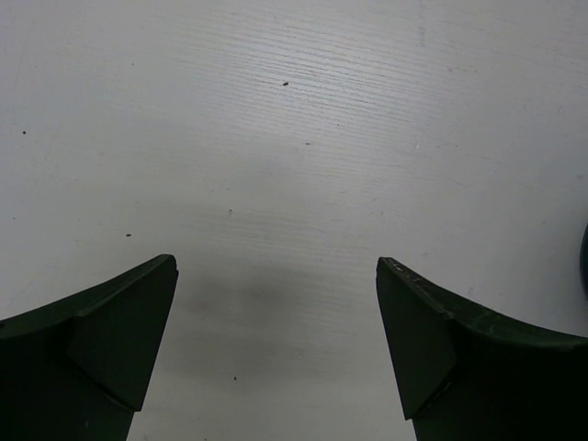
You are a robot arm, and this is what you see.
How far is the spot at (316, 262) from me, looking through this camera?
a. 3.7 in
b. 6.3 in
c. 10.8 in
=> c
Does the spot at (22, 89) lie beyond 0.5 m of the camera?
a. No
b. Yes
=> a
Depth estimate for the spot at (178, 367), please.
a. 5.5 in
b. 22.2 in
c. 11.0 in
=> c
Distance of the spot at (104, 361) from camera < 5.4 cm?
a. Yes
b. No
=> b
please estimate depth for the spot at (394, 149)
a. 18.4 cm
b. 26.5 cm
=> b
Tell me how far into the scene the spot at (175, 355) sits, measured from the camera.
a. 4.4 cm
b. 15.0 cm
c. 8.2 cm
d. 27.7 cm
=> d
